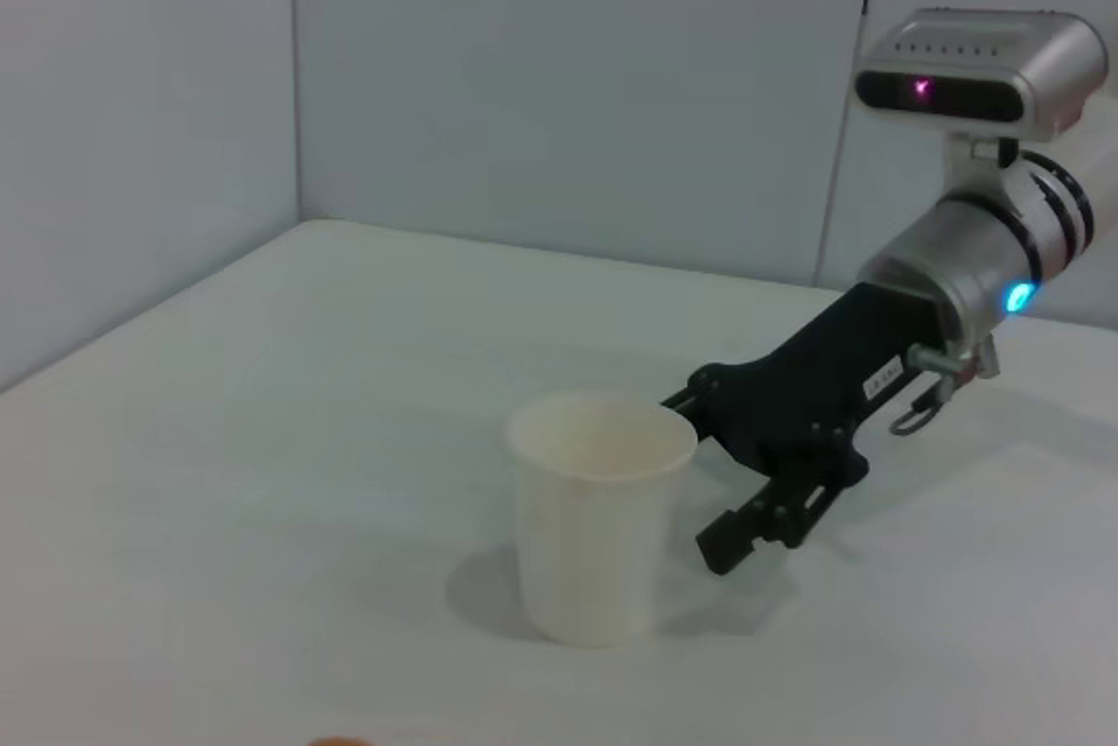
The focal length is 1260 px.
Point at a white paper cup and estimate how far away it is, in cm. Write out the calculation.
Location: (601, 456)
Edge pixels: (602, 392), (602, 645)
Size in pixels = 645 − 392 = 253 px
Physical size ≈ 10.0 cm
Depth = focal length × physical size / size in pixels = 1260 × 10.0 / 253 = 49.8 cm
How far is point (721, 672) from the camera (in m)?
0.48
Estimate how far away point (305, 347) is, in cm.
74.9
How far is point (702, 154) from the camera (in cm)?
86.9
